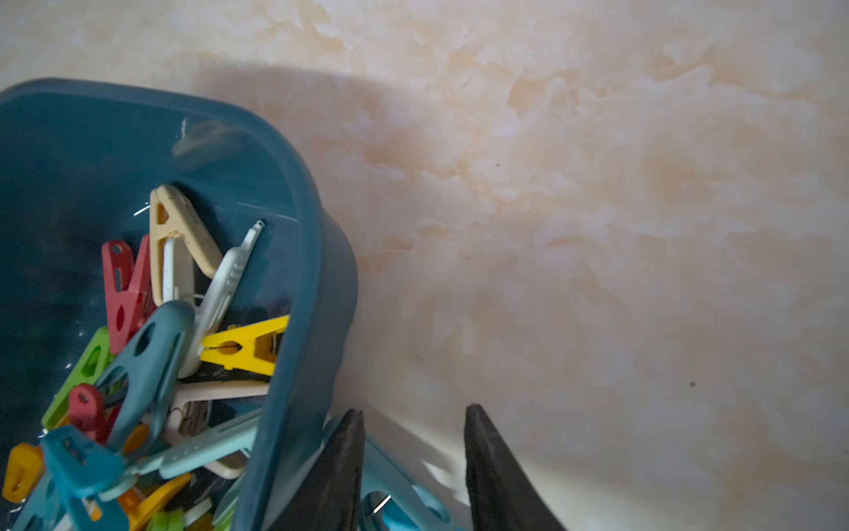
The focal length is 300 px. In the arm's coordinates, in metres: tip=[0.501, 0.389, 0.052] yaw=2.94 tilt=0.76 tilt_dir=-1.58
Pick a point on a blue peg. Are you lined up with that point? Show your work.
Blue peg: at (405, 496)
Spot straight below the gripper: (432, 410)
Offset right in the image ≈ -0.009 m
Offset up in the image ≈ -0.025 m
Image right, in the arm's axes = (cos(yaw), sin(yaw)) = (cos(2.94), sin(2.94)) = (-0.980, 0.200)
Image up, in the arm's axes = (-sin(yaw), cos(yaw)) = (-0.200, -0.980)
Move = offset right × image right + offset up × image up = -0.009 × (-0.980, 0.200) + (-0.025) × (-0.200, -0.980) = (0.014, 0.023) m
Goal = tip + move = (0.501, 0.389) + (0.014, 0.023) = (0.515, 0.412) m
Distance to move = √(0.014² + 0.023²) = 0.027 m
Lined up (within 0.02 m)? 0.027 ≥ 0.02, so no
